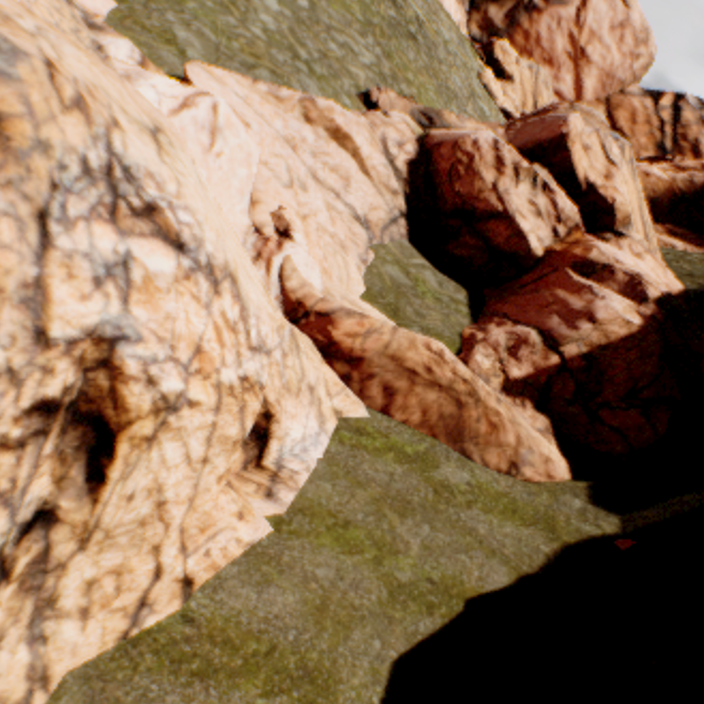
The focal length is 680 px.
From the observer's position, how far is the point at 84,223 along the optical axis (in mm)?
7672

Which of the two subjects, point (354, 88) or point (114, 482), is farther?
point (354, 88)

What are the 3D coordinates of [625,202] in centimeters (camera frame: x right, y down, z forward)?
(1146, -623, 2765)

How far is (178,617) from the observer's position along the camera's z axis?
392 inches

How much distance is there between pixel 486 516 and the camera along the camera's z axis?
13.9 m

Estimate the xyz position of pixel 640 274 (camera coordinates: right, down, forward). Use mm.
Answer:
(9946, -2650, 22515)

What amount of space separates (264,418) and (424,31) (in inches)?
1440

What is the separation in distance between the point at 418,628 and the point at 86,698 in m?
4.96

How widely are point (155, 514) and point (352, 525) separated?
4256mm

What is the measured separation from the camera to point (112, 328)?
793cm

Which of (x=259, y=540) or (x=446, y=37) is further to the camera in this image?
(x=446, y=37)

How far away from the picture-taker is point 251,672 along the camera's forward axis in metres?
9.52

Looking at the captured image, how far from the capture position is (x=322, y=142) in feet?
77.6

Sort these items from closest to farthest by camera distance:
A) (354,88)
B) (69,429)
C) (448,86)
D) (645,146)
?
(69,429) → (354,88) → (448,86) → (645,146)

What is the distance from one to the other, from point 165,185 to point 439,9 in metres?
47.4

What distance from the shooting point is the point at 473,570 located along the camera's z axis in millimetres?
12556

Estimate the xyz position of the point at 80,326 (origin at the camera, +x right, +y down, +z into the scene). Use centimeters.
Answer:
(-270, -23, 755)

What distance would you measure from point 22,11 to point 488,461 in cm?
1143

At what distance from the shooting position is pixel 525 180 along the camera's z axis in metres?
25.2

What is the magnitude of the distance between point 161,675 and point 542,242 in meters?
20.0

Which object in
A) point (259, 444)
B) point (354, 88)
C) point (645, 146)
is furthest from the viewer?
point (645, 146)

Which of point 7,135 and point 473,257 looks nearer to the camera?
point 7,135

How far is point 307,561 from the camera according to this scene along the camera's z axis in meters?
11.5
